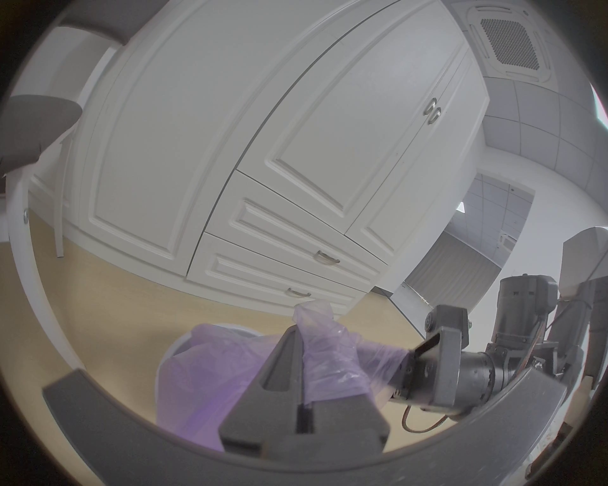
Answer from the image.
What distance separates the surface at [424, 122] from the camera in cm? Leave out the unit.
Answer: 42.7
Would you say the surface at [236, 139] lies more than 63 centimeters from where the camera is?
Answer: no
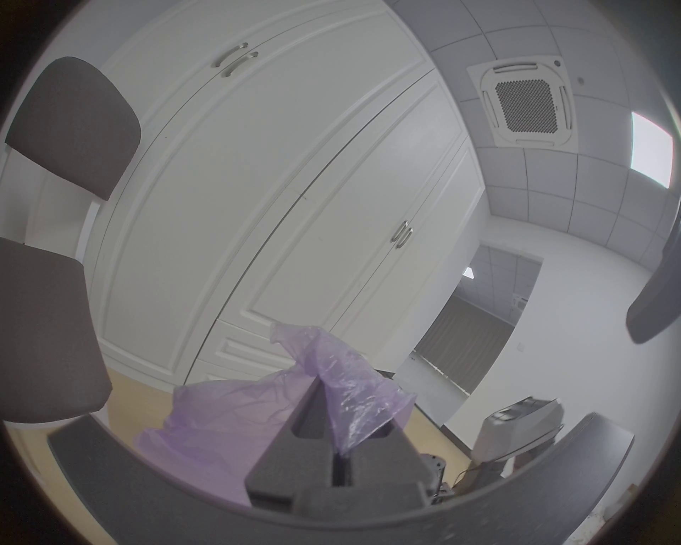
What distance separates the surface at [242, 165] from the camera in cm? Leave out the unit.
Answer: 38.4
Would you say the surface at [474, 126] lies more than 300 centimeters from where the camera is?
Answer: no
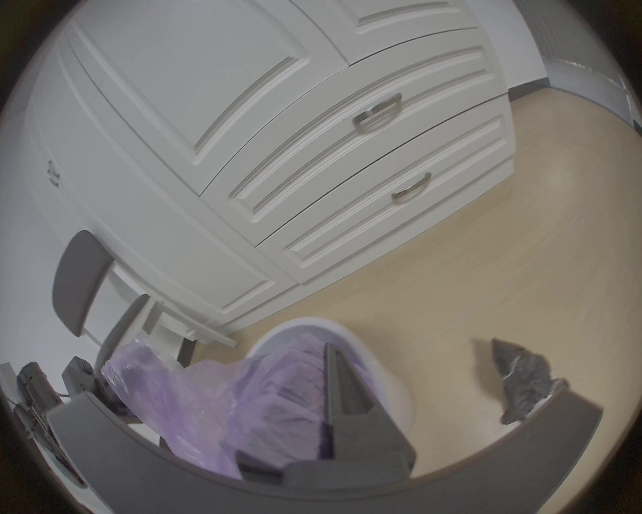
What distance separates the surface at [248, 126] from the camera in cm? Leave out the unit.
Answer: 25.8
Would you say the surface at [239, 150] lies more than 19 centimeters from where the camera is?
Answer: yes
